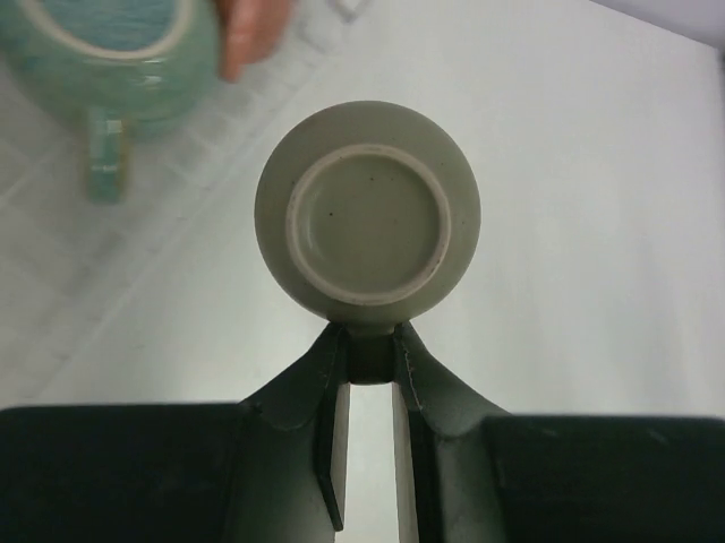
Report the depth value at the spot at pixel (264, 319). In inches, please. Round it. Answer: 14 inches
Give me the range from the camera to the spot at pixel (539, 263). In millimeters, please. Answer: 489 millimeters
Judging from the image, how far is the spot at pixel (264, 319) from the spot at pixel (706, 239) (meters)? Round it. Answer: 0.66 meters
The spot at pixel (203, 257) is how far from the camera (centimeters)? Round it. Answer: 33 centimeters
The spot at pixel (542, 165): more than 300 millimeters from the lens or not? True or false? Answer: True
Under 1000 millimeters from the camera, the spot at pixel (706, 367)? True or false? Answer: True
